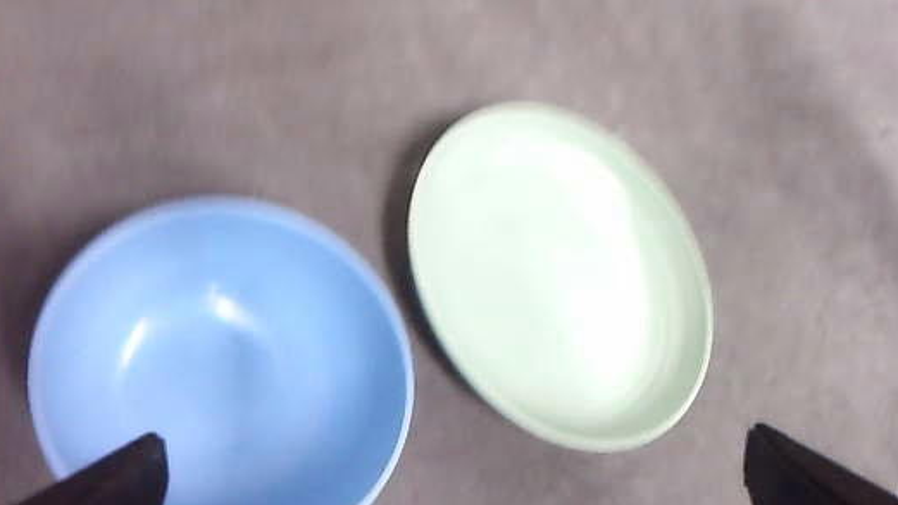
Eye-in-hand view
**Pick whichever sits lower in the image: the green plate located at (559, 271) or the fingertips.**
the fingertips

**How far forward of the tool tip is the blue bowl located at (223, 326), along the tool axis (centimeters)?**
20.1 cm

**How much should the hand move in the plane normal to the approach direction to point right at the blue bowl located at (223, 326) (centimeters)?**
left 10.3 cm, then down 7.3 cm

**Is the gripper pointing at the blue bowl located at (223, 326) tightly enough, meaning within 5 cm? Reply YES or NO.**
NO

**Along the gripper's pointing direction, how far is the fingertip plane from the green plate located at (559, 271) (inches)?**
12.1 in

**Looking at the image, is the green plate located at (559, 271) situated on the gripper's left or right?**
right

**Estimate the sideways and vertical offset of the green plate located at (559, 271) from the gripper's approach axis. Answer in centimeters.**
right 5.6 cm, then down 8.9 cm

